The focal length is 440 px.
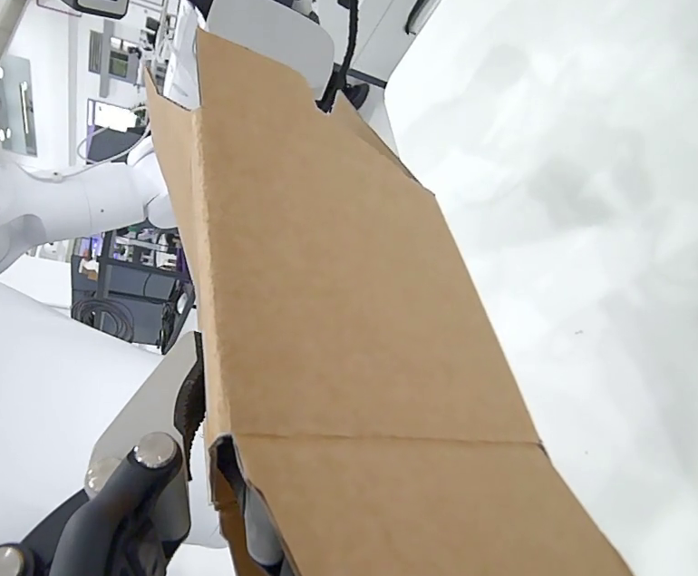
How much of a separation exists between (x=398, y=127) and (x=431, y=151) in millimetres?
100

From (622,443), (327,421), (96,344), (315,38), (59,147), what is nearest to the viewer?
(327,421)

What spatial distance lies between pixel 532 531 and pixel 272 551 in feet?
0.167

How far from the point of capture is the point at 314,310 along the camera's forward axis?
0.320 ft

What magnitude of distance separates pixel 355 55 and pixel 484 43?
0.458 metres

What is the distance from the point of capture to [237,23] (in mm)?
231

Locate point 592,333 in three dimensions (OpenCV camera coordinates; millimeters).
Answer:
(182, 37, 372)

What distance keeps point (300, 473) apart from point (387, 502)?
0.016 meters

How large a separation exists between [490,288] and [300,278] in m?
0.393

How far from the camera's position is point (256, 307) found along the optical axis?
0.296ft

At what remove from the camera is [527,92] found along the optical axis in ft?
1.578

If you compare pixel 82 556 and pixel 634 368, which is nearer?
pixel 82 556

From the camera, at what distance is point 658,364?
32.7 centimetres

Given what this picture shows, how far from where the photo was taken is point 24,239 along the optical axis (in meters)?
0.457

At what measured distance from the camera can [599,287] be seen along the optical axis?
37.7 centimetres

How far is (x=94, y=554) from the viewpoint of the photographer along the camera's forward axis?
0.188ft

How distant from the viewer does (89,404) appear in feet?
1.120

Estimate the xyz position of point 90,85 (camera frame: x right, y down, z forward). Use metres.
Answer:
(-3.046, -2.431, 4.870)

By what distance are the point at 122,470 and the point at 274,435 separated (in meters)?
0.031

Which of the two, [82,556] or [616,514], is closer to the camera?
[82,556]

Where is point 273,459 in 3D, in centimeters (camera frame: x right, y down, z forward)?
(-1.3, 3.0, 7.2)

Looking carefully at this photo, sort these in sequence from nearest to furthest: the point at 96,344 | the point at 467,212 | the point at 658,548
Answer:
the point at 658,548 < the point at 96,344 < the point at 467,212

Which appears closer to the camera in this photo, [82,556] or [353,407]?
[82,556]
